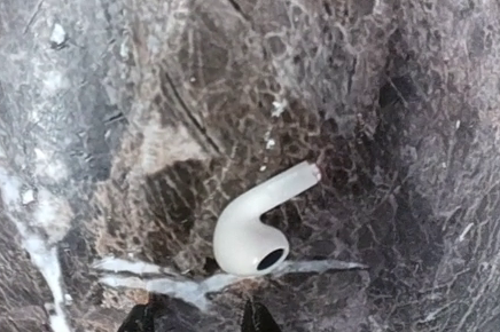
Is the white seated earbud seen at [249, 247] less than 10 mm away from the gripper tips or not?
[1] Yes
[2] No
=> [2]
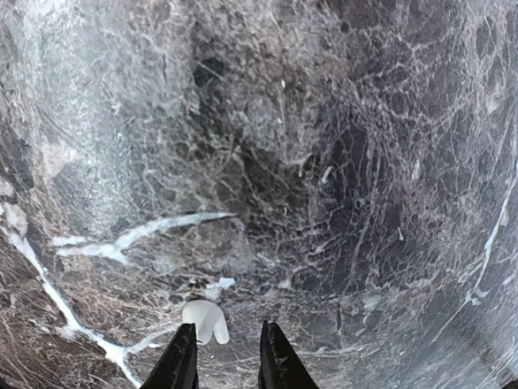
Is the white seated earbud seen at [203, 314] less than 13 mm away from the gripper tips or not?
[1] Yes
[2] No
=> [2]
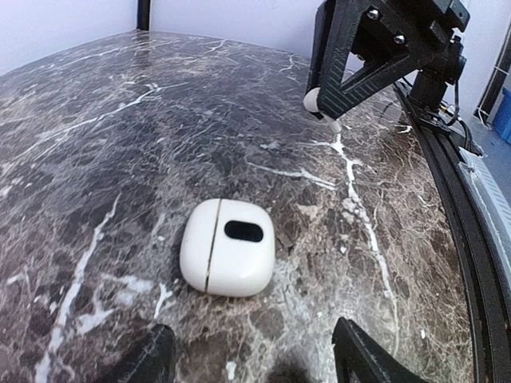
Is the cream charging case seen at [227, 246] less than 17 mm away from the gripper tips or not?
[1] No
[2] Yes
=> [1]
